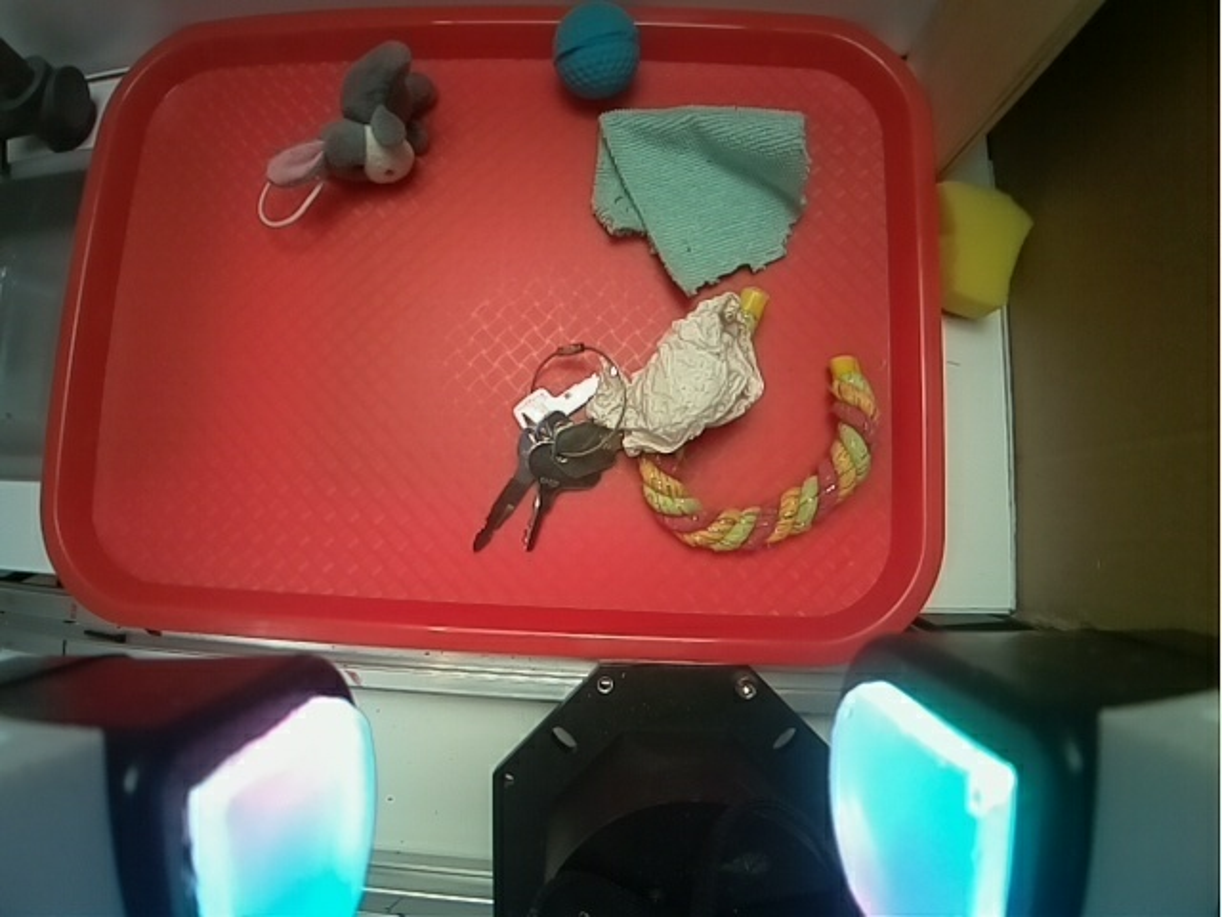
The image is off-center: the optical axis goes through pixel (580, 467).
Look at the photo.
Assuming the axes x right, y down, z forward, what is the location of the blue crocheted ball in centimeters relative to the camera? (0.6, -18.1, 26.3)
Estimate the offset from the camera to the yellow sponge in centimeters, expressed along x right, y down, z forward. (17.0, -9.4, 25.7)
